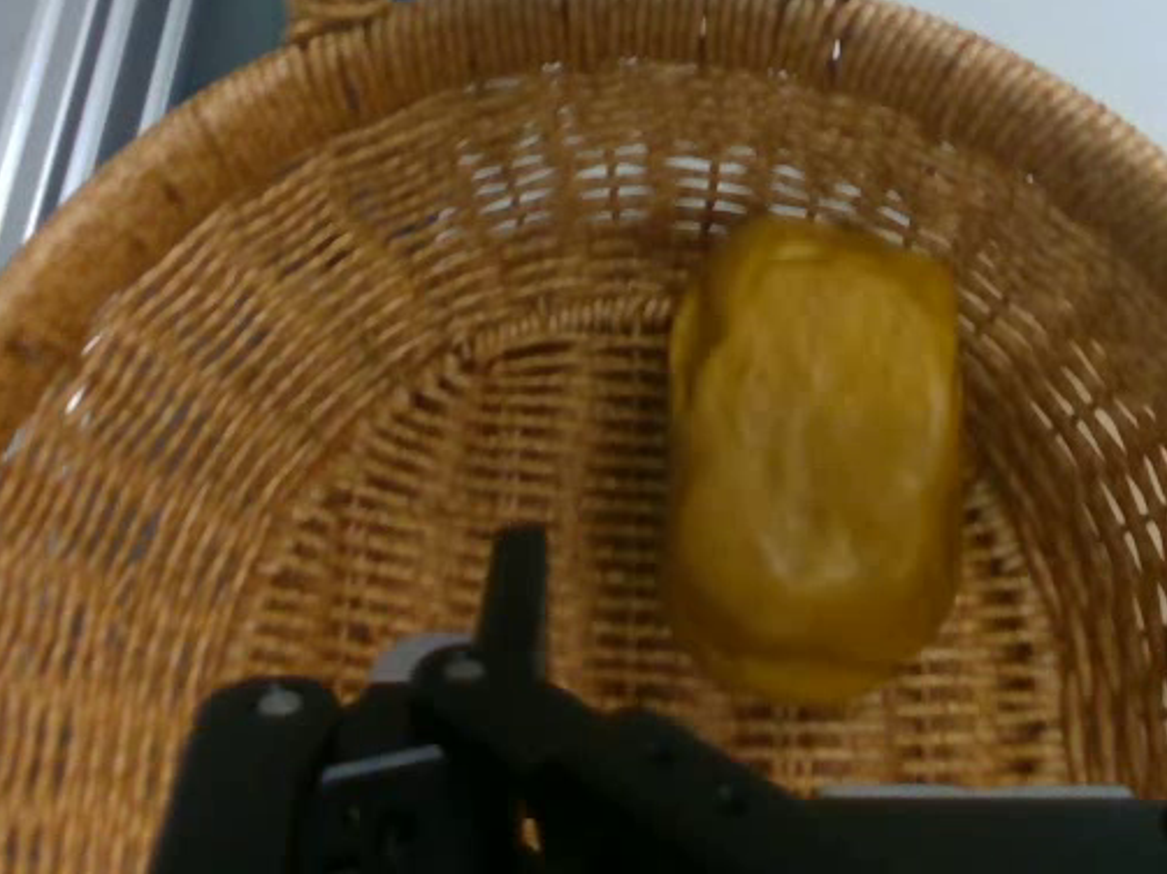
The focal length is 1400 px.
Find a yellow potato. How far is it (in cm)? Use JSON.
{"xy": [817, 443], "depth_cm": 24.6}
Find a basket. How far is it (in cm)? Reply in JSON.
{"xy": [179, 321], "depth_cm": 29.1}
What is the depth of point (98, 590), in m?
0.291
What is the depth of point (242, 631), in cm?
30.6
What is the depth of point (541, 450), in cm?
31.1
